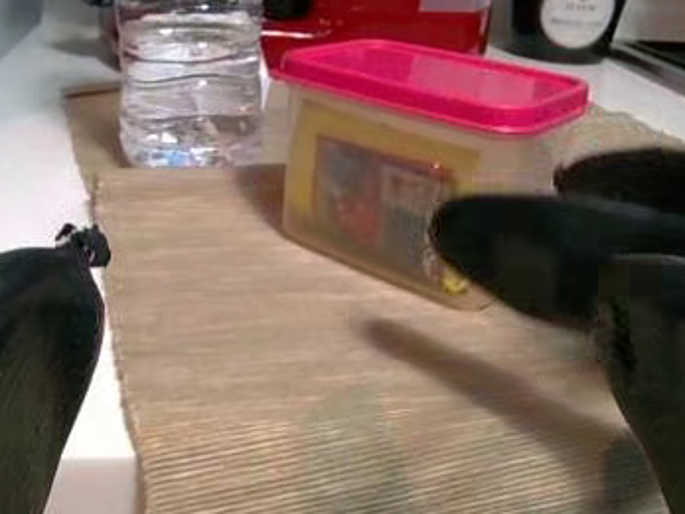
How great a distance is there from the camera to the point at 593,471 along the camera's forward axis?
19.3 cm

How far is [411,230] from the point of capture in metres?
0.248

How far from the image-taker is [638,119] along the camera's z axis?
0.484 meters

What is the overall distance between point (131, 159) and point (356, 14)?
21.3 cm

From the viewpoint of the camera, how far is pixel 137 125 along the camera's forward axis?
1.068 feet

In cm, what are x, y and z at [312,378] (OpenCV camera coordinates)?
(-0.8, 3.1, 20.6)

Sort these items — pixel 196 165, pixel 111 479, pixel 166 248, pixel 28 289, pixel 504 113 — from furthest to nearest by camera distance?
pixel 196 165, pixel 166 248, pixel 504 113, pixel 111 479, pixel 28 289

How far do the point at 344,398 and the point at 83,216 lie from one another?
0.142m

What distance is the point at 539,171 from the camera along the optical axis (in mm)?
230

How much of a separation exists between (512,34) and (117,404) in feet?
1.803

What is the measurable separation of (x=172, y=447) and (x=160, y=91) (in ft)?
0.588

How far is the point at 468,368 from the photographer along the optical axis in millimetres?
216

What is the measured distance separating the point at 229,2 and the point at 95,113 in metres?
0.129

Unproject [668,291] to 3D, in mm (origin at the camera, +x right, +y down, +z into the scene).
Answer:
(34, 4, 87)

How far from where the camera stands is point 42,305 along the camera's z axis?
7.9 centimetres

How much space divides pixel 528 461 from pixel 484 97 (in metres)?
0.099

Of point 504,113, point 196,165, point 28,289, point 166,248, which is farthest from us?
point 196,165

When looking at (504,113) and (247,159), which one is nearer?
(504,113)

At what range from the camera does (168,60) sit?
31.4cm

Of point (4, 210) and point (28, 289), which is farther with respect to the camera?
point (4, 210)

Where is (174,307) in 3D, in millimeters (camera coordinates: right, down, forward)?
(-49, 15, 233)

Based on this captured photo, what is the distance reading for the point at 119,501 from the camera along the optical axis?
0.594 ft

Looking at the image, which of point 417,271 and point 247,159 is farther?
point 247,159
